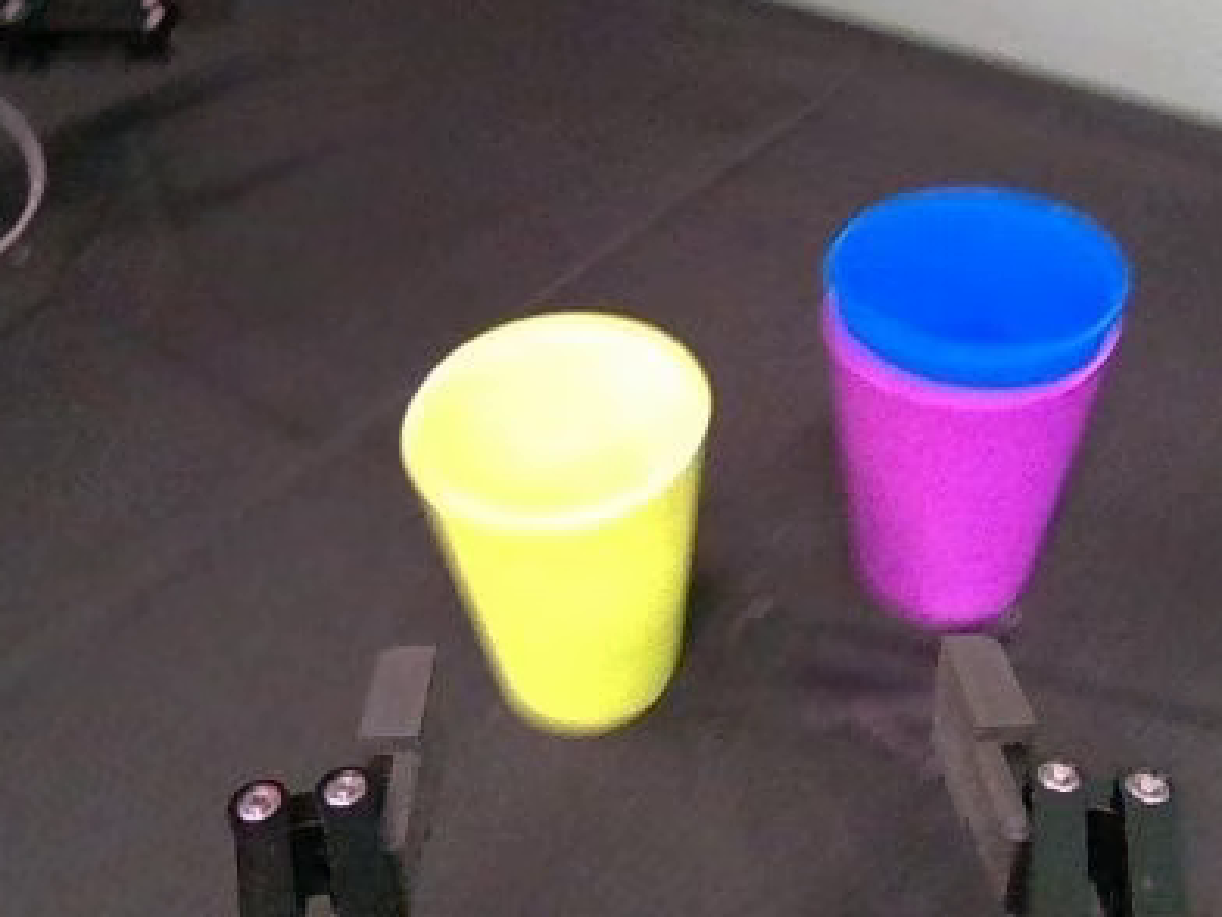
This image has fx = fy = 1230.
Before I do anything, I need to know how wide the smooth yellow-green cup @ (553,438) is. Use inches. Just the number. 2.3
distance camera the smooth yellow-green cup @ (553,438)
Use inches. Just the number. 11.5
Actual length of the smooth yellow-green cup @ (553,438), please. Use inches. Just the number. 3.9
